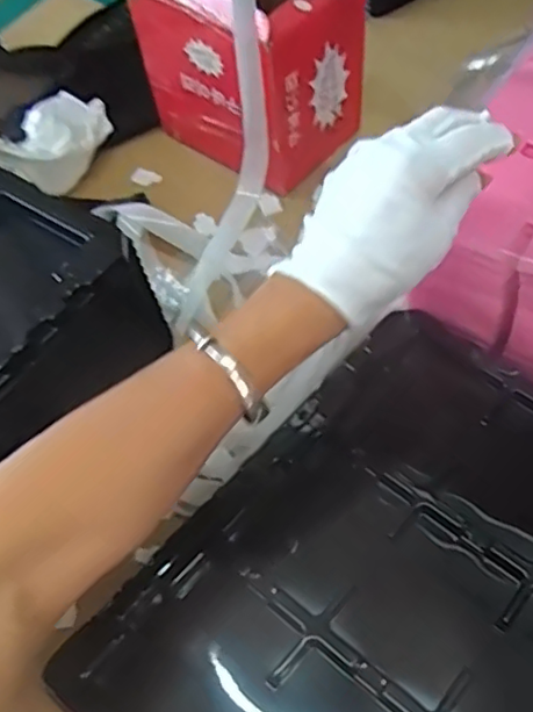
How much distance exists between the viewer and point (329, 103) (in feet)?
2.00

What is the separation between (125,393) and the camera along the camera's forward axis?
1.118 ft

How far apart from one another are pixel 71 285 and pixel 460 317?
0.25m

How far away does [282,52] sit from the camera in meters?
0.54

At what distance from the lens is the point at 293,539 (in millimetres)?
512

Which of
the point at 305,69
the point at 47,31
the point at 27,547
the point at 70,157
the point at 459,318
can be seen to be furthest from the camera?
the point at 47,31

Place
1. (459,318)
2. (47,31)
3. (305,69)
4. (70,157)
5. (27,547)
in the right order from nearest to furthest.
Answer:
1. (27,547)
2. (459,318)
3. (305,69)
4. (70,157)
5. (47,31)

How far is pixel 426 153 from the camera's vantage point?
338 mm

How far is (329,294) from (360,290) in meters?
0.02

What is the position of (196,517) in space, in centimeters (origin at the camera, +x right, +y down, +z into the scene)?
(-4.1, 9.9, 42.1)

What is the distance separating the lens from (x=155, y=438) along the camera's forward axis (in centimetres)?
31.9

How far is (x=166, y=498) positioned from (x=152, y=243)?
32.8 centimetres

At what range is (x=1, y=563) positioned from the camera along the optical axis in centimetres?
29.5

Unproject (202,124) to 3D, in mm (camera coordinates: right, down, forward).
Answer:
(-51, -194, 618)

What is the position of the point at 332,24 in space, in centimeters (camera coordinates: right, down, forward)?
(5.5, -25.6, 56.0)

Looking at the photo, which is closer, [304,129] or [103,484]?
[103,484]

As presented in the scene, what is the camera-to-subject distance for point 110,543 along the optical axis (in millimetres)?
326

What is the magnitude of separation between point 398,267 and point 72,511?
7.65 inches

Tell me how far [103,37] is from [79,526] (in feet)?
2.06

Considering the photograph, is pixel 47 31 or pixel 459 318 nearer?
pixel 459 318

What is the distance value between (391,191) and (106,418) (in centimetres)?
17.4

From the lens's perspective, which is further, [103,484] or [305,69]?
[305,69]

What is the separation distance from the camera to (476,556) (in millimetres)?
395
